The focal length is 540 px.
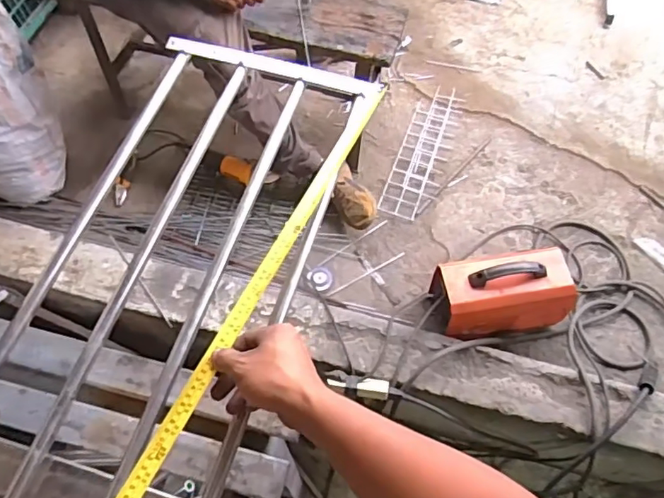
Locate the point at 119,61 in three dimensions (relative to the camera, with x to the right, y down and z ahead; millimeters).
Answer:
(-636, -564, 1656)

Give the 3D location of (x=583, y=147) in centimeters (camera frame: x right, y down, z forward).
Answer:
(83.3, -33.7, 173.1)

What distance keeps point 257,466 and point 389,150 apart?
120.2cm

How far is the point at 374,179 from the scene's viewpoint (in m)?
1.647

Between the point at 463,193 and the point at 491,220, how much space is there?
12.1 cm

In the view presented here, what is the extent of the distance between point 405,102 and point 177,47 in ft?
3.401

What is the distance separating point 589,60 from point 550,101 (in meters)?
0.286

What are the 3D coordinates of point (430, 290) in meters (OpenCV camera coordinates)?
(0.266, 0.111, 1.430)

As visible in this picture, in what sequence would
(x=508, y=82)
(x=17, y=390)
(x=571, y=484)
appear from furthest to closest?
(x=508, y=82) → (x=571, y=484) → (x=17, y=390)

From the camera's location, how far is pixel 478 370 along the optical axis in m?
1.242

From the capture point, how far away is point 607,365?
1332mm

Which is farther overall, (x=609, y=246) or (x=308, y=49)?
(x=609, y=246)

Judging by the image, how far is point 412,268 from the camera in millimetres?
1487

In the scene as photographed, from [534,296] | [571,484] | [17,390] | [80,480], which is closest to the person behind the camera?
[80,480]

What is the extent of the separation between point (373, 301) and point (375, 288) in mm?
51

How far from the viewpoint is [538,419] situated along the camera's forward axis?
1.182m

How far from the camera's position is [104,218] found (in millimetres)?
1536

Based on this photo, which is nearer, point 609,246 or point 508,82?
point 609,246

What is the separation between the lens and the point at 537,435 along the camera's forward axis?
1246 mm

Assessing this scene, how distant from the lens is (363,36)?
4.483 feet

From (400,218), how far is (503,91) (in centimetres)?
63.8

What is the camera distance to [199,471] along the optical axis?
674 mm
